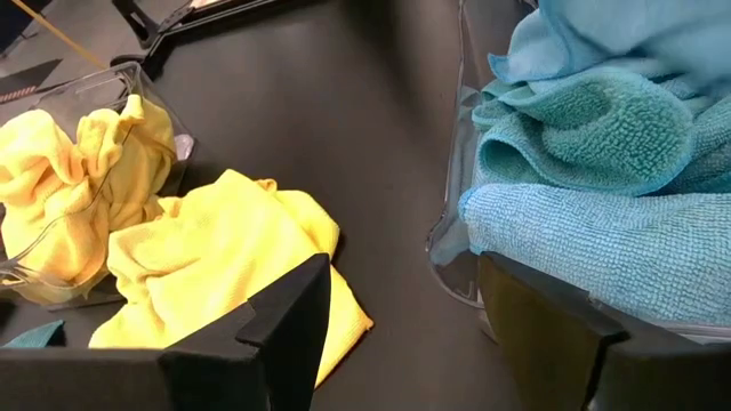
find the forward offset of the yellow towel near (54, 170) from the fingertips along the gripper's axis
Close to 22.1 centimetres.
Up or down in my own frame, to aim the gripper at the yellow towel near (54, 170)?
Shift down.
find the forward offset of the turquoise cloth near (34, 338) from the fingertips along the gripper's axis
Close to 19.3 centimetres.
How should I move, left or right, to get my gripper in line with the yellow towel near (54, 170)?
Left, that's it.
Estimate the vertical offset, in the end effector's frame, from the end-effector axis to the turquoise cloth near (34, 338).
Shift 18.3 centimetres down.
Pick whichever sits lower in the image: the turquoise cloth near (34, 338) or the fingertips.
In the image, the turquoise cloth near (34, 338) appears lower than the fingertips.
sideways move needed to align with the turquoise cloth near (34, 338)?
Probably 33.4 centimetres left.
